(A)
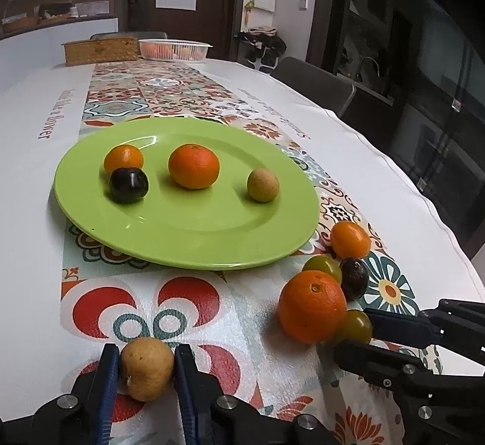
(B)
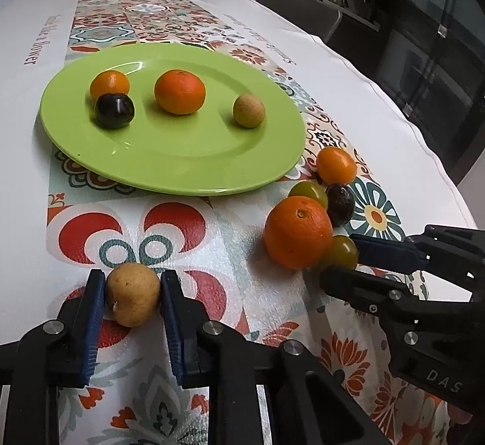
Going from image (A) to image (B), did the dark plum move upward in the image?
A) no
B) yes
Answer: B
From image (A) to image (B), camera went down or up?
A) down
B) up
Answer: A
